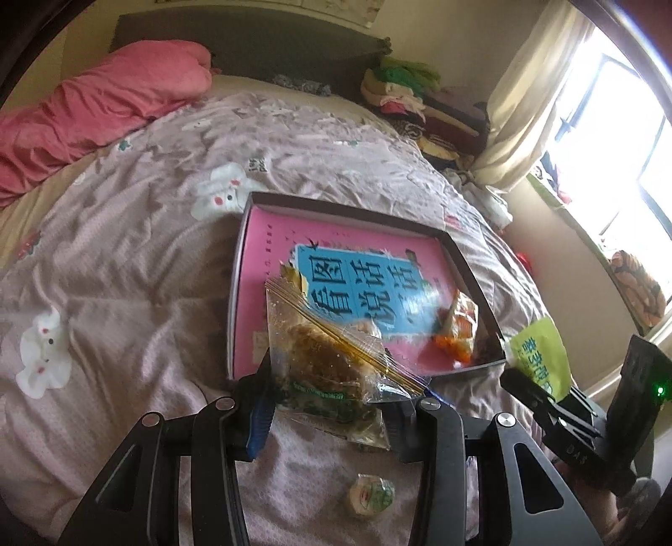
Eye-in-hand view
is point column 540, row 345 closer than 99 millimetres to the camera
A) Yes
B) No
B

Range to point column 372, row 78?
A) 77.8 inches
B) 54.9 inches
B

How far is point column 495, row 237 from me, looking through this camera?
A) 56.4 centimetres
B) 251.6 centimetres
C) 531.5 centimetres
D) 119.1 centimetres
A

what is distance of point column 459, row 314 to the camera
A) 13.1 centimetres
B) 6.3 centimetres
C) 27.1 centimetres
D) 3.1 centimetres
C

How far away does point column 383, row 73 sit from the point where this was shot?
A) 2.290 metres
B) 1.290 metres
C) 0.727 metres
B

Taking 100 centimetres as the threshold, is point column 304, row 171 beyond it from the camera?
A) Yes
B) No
B

